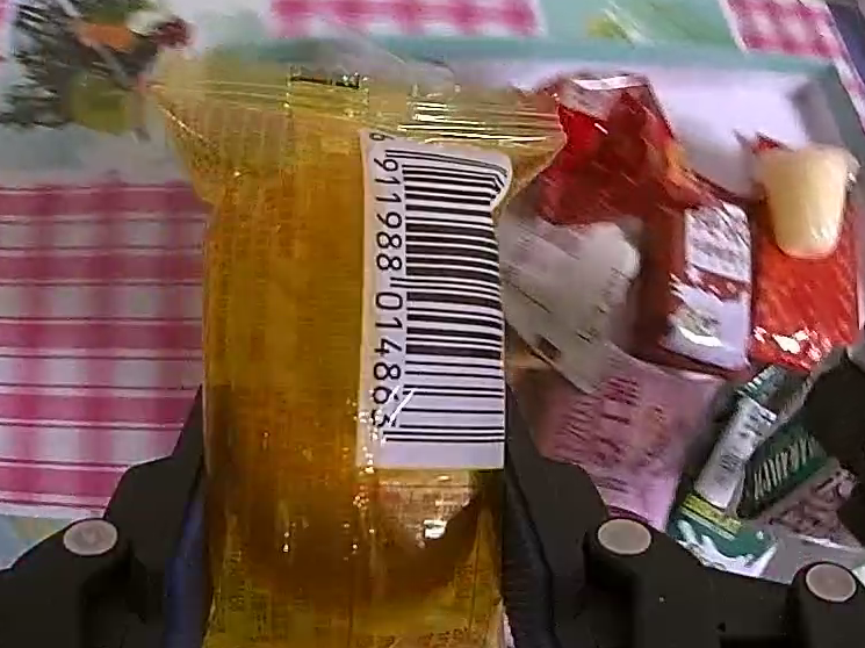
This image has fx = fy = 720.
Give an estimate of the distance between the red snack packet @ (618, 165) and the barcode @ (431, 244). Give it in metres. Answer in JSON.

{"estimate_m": 0.136}

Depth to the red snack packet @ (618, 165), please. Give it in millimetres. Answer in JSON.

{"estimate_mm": 209}

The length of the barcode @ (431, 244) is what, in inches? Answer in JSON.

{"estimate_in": 1.8}

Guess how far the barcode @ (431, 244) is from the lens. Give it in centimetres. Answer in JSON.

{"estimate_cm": 9.6}

